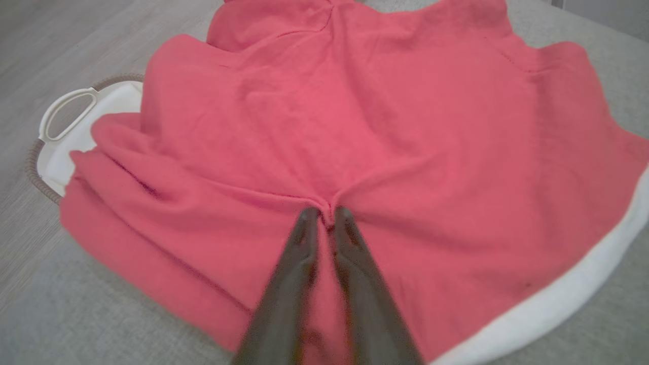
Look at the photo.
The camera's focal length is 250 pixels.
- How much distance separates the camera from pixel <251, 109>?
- Judging by eye, pixel <251, 109> is 13.3 cm from the camera.
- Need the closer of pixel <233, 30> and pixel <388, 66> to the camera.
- Of pixel <233, 30> and pixel <388, 66>, the camera is closer to pixel <388, 66>.
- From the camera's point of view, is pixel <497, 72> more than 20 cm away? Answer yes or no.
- no
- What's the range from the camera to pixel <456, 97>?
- Pixel <456, 97> sits 13.0 cm from the camera.
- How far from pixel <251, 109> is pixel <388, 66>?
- The segment joining pixel <388, 66> and pixel <251, 109> has a length of 8.2 cm.
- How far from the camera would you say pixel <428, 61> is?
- The range from the camera to pixel <428, 61> is 14.4 cm.
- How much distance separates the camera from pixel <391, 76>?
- The z-distance from the camera to pixel <391, 76> is 13.8 cm.
